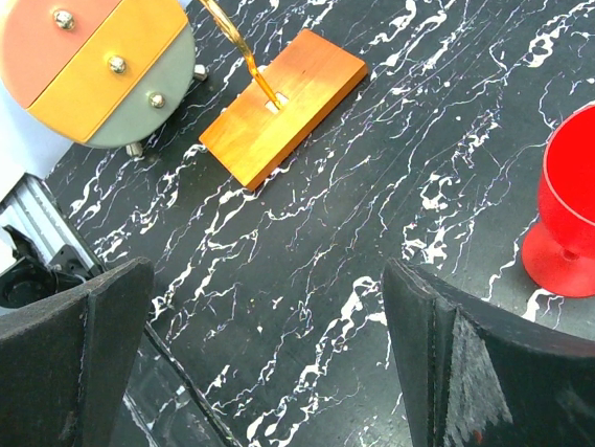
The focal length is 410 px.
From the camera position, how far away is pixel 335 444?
381 millimetres

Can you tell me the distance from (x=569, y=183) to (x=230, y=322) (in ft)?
1.148

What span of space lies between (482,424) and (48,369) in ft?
0.278

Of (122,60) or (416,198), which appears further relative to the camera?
(122,60)

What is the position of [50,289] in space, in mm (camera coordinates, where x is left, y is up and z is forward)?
(294, -79, 482)

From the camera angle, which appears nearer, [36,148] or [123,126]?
[123,126]

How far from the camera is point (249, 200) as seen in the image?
51.7 centimetres

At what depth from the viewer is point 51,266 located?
61.2 cm

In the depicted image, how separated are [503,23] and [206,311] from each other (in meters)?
0.478

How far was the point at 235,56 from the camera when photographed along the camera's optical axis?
2.047ft

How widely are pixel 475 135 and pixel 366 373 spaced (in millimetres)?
267

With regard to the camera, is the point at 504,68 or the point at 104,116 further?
the point at 104,116

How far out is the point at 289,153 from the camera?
514 mm

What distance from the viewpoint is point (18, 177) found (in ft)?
2.350

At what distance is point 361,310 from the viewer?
16.36 inches

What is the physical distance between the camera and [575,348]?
6.6 cm

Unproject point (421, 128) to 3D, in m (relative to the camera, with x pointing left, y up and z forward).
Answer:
(-0.139, 0.106, 0.460)
